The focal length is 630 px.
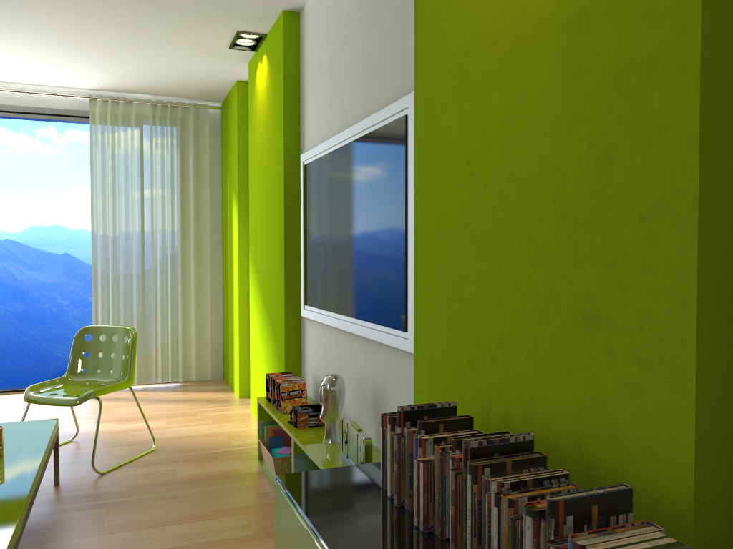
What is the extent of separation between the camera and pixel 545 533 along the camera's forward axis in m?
1.01

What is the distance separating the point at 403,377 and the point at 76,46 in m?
3.49

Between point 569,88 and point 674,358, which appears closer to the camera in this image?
point 674,358

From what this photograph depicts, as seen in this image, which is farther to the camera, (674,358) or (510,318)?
(510,318)

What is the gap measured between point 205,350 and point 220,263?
33.1 inches

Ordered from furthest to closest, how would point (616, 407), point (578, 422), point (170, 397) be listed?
point (170, 397) > point (578, 422) > point (616, 407)

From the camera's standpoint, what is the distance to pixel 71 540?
266 centimetres

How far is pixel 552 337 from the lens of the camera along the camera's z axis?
4.66ft

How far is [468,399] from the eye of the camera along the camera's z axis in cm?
177

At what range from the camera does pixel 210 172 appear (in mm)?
6035

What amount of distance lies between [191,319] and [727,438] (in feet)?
17.4

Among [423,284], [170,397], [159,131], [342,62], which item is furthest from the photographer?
[159,131]

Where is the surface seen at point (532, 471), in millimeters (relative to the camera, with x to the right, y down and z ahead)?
(330, 392, 1263)

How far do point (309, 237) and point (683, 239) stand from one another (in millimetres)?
2570

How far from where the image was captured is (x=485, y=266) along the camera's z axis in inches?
66.1

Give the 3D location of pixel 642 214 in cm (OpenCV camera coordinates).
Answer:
(51, -11, 117)

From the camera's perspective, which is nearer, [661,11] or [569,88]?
[661,11]

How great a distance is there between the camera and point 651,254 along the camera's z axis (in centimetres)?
115

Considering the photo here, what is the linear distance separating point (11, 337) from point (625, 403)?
11780 millimetres

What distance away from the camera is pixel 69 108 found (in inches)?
220

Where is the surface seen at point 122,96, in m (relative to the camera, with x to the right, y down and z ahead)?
(-2.20, -1.61, 5.74)

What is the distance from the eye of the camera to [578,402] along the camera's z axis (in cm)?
134

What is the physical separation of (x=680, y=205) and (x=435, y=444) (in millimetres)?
698
